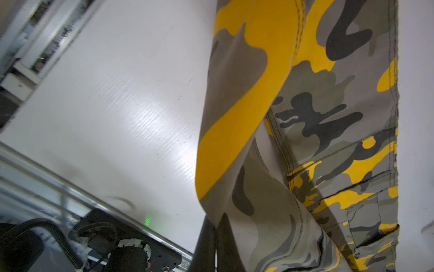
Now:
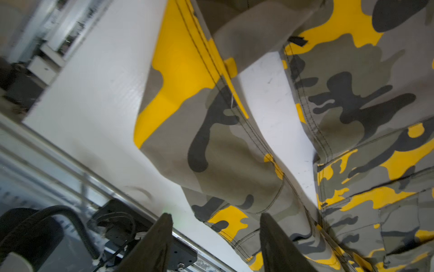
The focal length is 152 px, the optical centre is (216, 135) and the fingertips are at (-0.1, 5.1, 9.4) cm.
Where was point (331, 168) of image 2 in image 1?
[300, 177]
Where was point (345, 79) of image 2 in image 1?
[306, 98]
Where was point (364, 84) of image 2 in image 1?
[322, 103]
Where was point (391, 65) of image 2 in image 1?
[344, 88]
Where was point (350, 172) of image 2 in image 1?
[317, 180]
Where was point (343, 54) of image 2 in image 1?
[303, 77]
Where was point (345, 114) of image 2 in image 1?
[307, 128]
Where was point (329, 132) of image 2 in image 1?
[292, 144]
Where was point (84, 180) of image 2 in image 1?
[64, 192]
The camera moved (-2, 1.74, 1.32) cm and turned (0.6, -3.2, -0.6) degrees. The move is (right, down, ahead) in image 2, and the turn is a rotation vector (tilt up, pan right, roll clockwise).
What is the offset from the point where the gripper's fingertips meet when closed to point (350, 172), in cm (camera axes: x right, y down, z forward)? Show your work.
In image 1: (317, 180)
Lens distortion: small
Without the rotation = (317, 180) rotated by (-0.6, 3.2, 0.6) degrees = (330, 185)
Shift in x = 330 − 350 = -20 px
Pixels from centre = 330 − 216 = 114 px
Depth = (focal length × move right − pixels from centre × move ahead) / shift = (152 × (-2) − 114 × 1.32) / (-20) = (-304 − 150.48) / (-20) = -454.48 / (-20) = 22.7 cm
Right of the camera ≈ 20.1 cm
Down from the camera ≈ 5.2 cm
From the fingertips = (right, down, depth) − fingertips = (20.1, 5.2, 22.7) − (-0.1, 5.1, 9.4) = (20.2, 0.1, 13.3) cm
If I closed now, would that point be between the fingertips? no
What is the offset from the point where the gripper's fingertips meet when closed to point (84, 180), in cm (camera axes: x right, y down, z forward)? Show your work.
In image 1: (64, 192)
Lens distortion: small
Without the rotation = (64, 192) rotated by (-0.6, 3.2, 0.6) degrees = (79, 189)
Shift in y = 189 − 180 = 9 px, too small to triangulate
Estimated depth ≈ 22.0 cm
Right of the camera ≈ -19.1 cm
Down from the camera ≈ 6.0 cm
From the fingertips = (right, down, depth) − fingertips = (-19.1, 6.0, 22.0) − (-0.1, 5.1, 9.4) = (-19.0, 0.9, 12.6) cm
If I closed now, would that point be between the fingertips? no
